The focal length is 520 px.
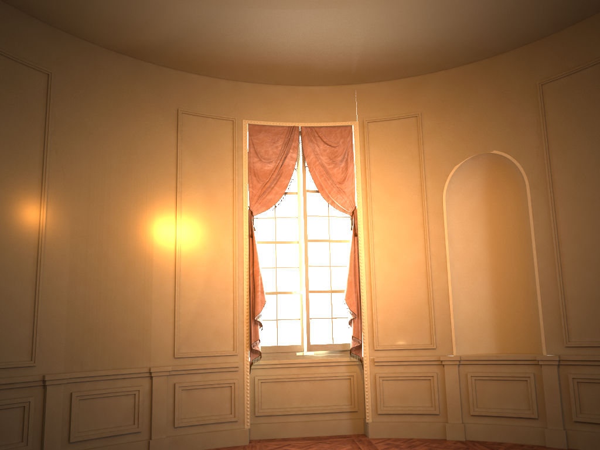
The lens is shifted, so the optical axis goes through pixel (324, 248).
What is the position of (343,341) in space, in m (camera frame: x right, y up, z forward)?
(0.24, -1.11, 6.24)

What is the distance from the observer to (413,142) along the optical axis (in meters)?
6.28

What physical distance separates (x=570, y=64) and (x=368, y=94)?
2.29m

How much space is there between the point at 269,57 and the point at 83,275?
10.1 ft

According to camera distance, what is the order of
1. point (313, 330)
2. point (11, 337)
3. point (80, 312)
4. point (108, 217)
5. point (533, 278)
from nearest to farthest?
point (11, 337), point (80, 312), point (108, 217), point (533, 278), point (313, 330)

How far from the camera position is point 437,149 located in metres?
6.16

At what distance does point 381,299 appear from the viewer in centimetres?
608

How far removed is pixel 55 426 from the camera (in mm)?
4655

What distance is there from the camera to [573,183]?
527cm

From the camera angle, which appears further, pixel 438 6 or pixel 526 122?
pixel 526 122

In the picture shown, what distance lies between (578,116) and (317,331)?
143 inches

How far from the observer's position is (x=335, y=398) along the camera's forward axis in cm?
615

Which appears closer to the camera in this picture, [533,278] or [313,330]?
[533,278]

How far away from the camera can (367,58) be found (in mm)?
5941

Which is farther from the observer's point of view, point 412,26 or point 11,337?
point 412,26

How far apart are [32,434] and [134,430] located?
0.93 metres

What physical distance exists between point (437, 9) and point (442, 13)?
0.27 feet

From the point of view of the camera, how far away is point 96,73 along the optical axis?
5.45m

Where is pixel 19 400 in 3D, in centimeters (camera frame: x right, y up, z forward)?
(-262, -130, 446)

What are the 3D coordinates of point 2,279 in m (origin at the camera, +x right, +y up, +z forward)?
(-2.77, -0.26, 4.48)

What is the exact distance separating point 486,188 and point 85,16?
4680mm

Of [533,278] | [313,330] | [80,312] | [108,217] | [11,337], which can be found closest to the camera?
[11,337]

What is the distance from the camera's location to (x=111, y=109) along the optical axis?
5.52 m
